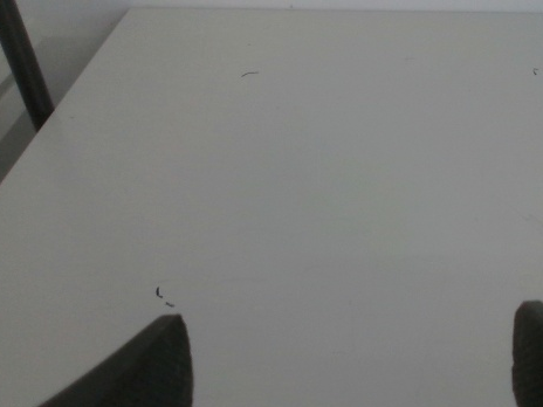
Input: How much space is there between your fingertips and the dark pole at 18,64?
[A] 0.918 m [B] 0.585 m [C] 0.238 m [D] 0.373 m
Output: D
